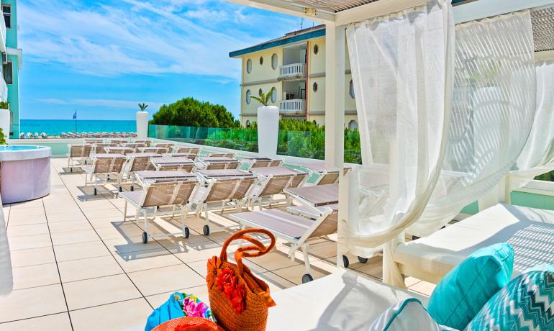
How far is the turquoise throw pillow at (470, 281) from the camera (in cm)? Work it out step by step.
Opposite edges: (510, 244), (436, 322)
True span ~ 35.9 cm
Span in pixels = sqrt((510 - 436)**2 + (322 - 244)**2) = 108 px
Focal length ~ 420 px
Depth = focal length * true span / span in pixels = 420 * 35.9 / 108 = 139.6 cm
